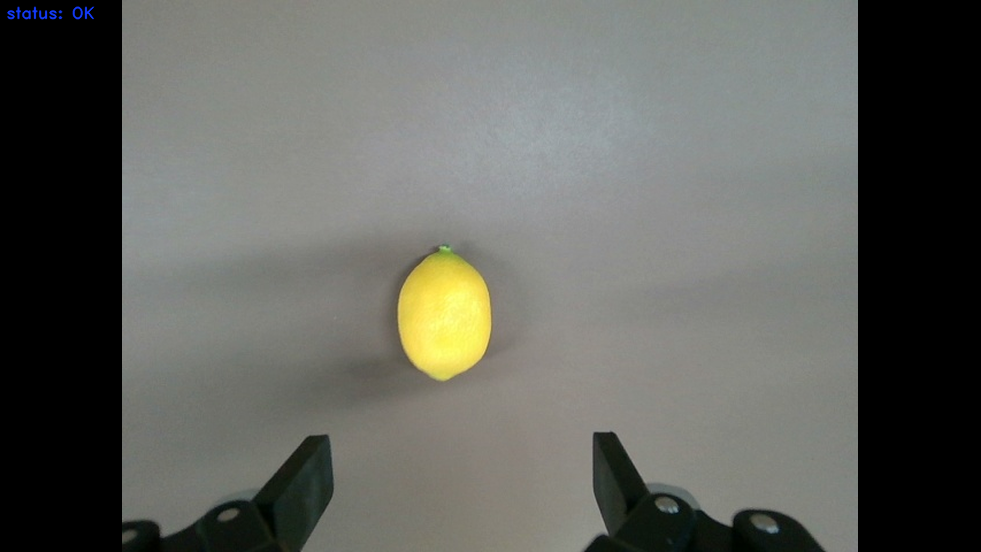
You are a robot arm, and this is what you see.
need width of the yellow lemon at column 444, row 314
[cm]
7.0 cm
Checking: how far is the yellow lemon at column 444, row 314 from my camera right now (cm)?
26.8 cm
